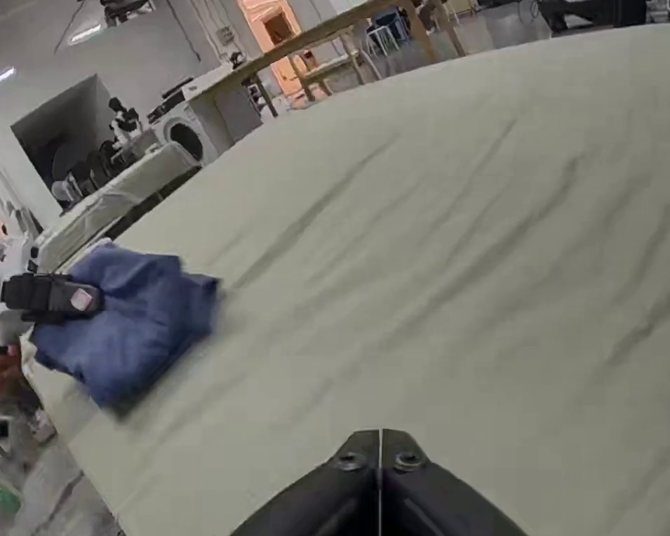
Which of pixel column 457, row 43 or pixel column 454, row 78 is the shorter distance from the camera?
pixel column 454, row 78
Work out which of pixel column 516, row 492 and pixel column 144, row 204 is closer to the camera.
pixel column 516, row 492
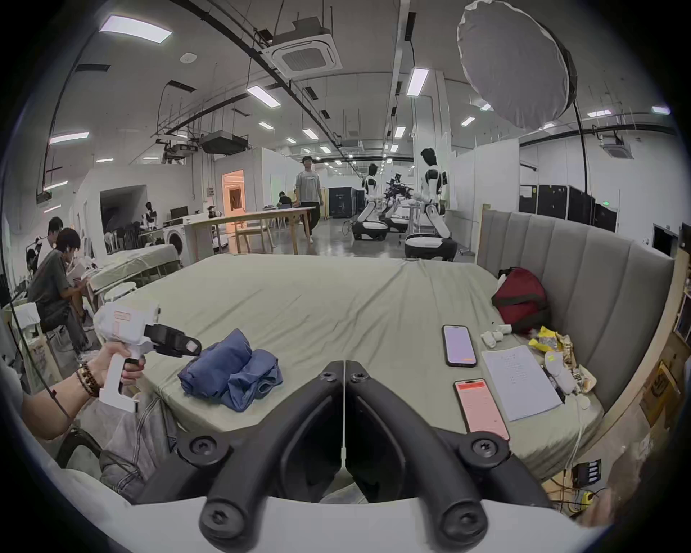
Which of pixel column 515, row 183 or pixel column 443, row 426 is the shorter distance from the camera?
pixel column 443, row 426
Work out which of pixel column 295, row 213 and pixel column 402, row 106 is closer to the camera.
pixel column 295, row 213
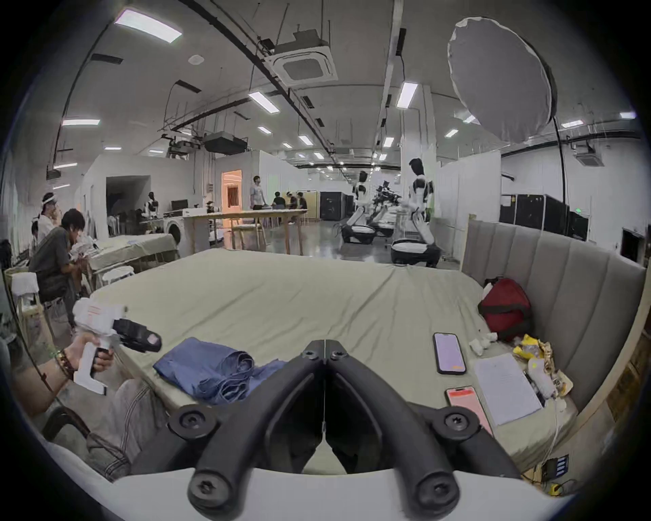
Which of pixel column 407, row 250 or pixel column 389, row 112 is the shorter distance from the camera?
pixel column 407, row 250
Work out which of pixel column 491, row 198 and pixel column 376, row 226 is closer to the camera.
pixel column 491, row 198
